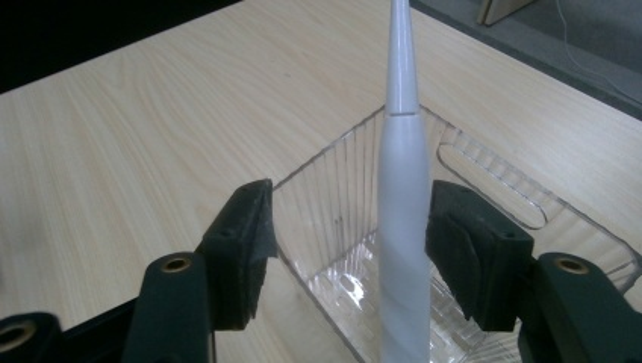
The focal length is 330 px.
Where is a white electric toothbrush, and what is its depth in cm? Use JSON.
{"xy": [405, 227], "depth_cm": 14.1}
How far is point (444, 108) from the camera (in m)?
0.315
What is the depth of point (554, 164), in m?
0.270
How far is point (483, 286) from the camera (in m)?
0.074
